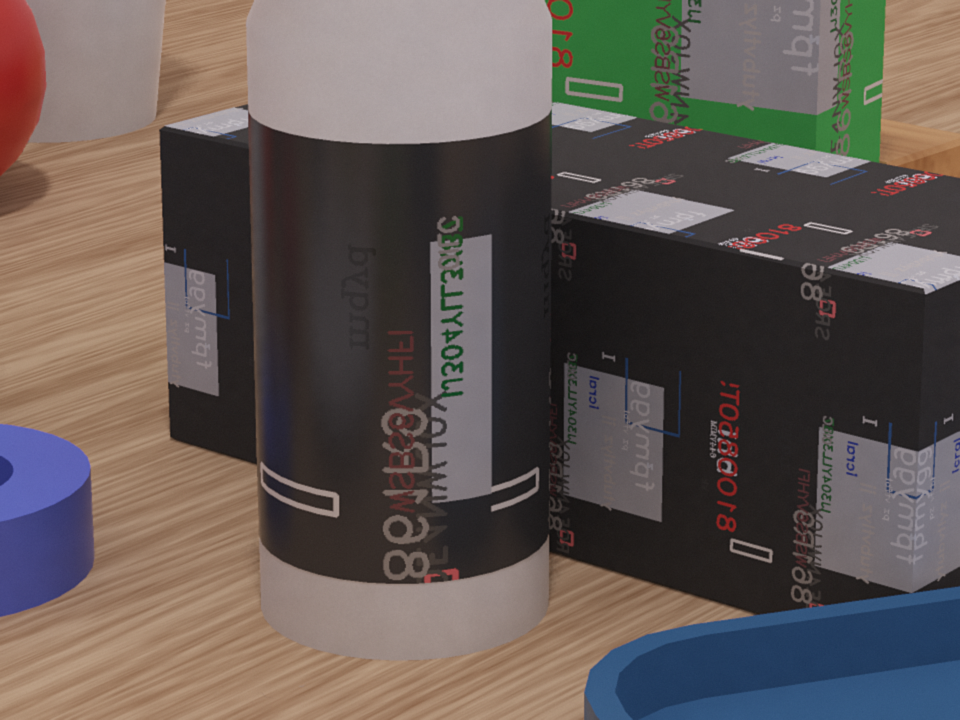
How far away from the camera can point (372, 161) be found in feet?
1.75

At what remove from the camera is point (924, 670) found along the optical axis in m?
0.55

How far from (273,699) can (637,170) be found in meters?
0.14

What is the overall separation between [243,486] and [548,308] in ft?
0.36

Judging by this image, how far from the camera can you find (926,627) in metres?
0.55

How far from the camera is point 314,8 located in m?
0.53

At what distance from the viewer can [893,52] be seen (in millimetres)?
1042

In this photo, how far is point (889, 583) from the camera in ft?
1.84

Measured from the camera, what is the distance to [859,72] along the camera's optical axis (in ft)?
2.38

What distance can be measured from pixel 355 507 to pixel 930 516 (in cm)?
10.3

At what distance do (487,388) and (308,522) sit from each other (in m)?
0.04

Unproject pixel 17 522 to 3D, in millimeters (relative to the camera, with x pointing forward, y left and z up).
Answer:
(579, 86, -30)

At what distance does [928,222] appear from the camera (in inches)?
22.86

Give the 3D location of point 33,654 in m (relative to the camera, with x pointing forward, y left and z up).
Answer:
(0.565, 0.082, -0.054)

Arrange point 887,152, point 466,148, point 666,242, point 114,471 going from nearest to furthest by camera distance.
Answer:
point 466,148 < point 666,242 < point 114,471 < point 887,152

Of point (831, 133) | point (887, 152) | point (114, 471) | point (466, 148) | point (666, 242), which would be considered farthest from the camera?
point (887, 152)

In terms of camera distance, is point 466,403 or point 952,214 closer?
point 466,403

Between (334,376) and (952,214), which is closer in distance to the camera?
(334,376)

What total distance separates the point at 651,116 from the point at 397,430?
0.20 meters

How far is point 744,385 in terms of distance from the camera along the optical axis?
57.0cm

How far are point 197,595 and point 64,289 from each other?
0.21 m

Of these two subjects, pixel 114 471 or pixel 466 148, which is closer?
pixel 466 148

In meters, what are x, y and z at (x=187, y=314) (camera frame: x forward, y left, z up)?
(0.662, 0.063, 0.010)
